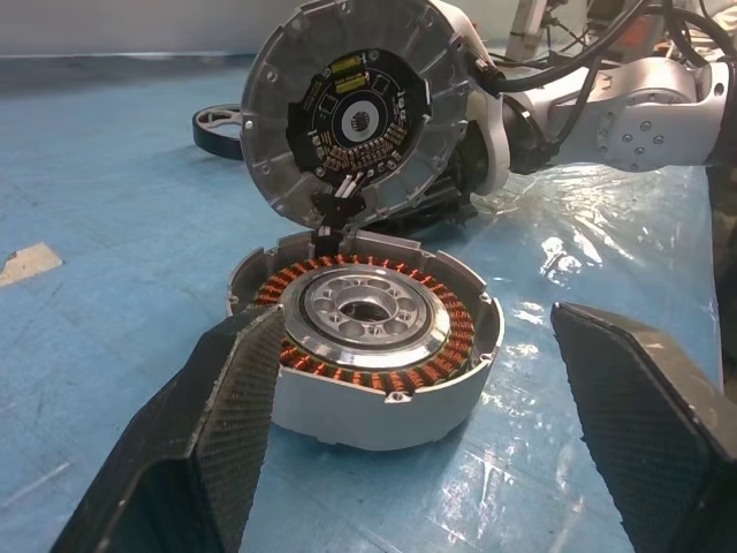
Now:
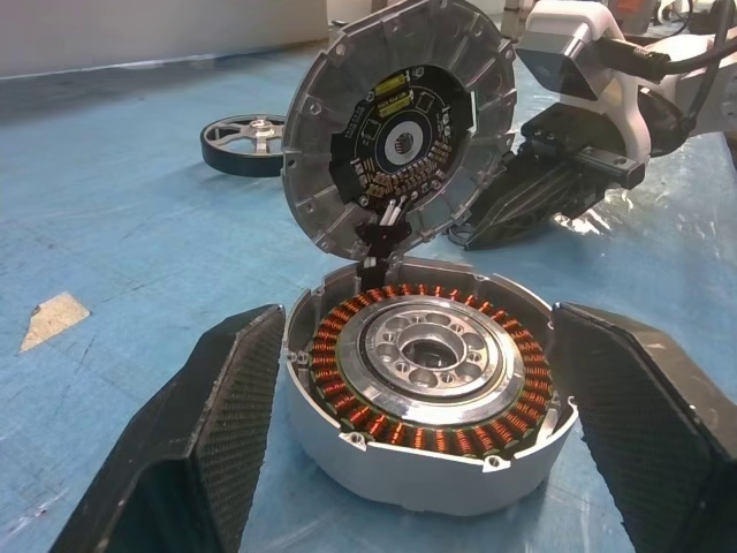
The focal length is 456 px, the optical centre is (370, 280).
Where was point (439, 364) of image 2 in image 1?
[370, 320]
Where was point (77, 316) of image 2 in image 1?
[50, 264]
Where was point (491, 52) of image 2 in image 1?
[443, 44]
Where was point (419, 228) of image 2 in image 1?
[374, 205]
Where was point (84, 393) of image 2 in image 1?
[45, 328]
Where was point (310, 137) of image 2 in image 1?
[267, 103]
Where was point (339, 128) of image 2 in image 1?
[295, 98]
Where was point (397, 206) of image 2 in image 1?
[353, 181]
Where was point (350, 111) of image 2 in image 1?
[307, 83]
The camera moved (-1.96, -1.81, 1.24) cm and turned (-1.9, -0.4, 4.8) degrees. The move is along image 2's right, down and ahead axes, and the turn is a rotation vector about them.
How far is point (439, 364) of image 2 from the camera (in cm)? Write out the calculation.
Match in image 1: (370, 320)
Lens distortion: small
With the camera's turn undone = (370, 320) rotated by (1.9, 0.4, -4.8) degrees = (376, 305)
Shift in x = 376 - 439 = -63 px
Pixels from centre = 376 - 370 = 6 px
Depth = (focal length * move right - pixels from centre * move ahead) / shift = (456 * (-1.96) - 6 * 1.24) / (-63) = (-893.76 - 7.44) / (-63) = -901.2 / (-63) = 14.3 cm
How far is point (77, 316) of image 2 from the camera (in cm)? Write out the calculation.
Match in image 1: (50, 264)
Lens distortion: small
With the camera's turn undone = (50, 264) rotated by (1.9, 0.4, -4.8) degrees = (54, 276)
Shift in y = 276 - 316 = -40 px
Pixels from centre = 276 - 280 = -4 px
Depth = (focal length * move down - pixels from centre * move ahead) / shift = (456 * (-1.81) - (-4) * 1.24) / (-40) = (-825.36 - (-4.96)) / (-40) = -820.4 / (-40) = 20.5 cm
